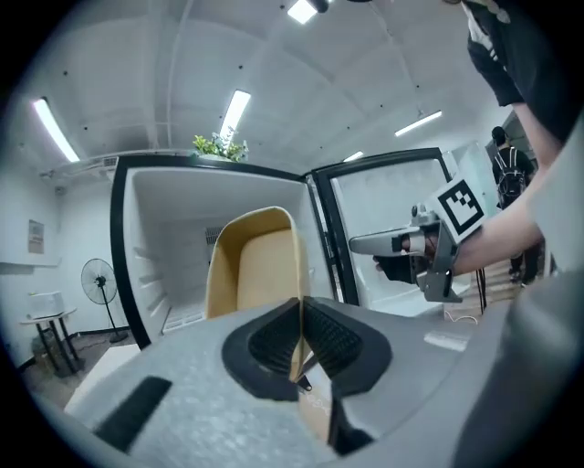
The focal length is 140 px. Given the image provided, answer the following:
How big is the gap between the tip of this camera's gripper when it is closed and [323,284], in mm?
271

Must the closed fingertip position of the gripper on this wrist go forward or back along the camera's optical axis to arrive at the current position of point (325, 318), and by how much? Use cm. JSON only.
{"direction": "back", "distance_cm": 2.9}

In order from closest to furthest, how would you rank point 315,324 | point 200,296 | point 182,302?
point 315,324
point 182,302
point 200,296

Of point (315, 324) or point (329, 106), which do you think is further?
point (329, 106)

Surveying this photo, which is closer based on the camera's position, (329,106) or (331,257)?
(331,257)

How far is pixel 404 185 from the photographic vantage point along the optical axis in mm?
296

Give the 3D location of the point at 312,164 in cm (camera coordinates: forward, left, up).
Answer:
(449.6, -63.0, 241.0)

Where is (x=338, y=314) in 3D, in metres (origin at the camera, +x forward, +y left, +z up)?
(0.077, -0.027, -0.051)

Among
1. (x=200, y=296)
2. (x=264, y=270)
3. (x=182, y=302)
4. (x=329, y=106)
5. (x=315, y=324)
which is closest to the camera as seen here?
(x=315, y=324)

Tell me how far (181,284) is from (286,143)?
398.5 centimetres

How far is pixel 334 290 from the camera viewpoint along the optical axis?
1.109 ft

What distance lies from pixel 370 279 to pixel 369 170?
0.278 m

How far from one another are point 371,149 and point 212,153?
523.9cm

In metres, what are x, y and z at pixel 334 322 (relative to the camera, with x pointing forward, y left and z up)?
(0.072, -0.024, -0.053)

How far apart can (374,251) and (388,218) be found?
7.39 inches

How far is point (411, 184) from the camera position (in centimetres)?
29.2

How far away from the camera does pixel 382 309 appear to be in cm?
29.3

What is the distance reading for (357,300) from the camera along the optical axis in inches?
11.81

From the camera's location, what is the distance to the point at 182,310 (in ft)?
0.743

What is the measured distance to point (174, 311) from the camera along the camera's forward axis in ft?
0.707

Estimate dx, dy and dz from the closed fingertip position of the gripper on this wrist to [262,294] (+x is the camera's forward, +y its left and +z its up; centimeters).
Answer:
(4.3, 4.6, -2.0)

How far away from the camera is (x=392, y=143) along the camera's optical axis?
3.267 metres

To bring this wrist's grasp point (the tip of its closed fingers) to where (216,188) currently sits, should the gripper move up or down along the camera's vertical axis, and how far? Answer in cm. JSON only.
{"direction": "up", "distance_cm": 14.0}

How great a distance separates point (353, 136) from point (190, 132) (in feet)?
13.779

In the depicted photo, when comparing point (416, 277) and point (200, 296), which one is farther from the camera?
point (200, 296)

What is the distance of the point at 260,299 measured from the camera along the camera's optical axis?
0.499 feet

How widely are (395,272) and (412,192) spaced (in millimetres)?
250
